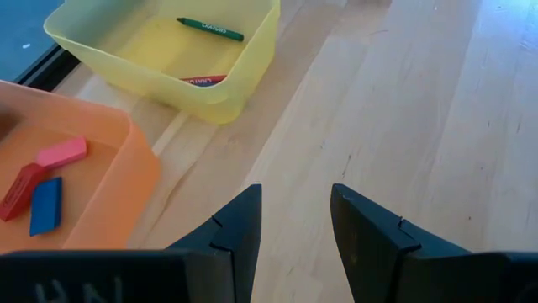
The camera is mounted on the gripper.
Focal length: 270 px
Input: In standard image pixel coordinates, would the check x(the green crayon) > x(the pink eraser seen at (56, 156)) pass?
Output: yes
Input: A caption banner slides in from one edge of the photo. From which edge, top or bottom, must it come to cover the pink eraser seen at (56, 156) before the green crayon?
Output: bottom
Input: If the wrist camera rolled 180 degrees about its lens axis, on which side of the pink eraser seen at (56, 156) would the green crayon appear, right or left?
Output: left
Input: Would the orange bin seen at (111, 179) be cut away before the middle if you cropped the photo bit by bit from its left side?
Output: yes
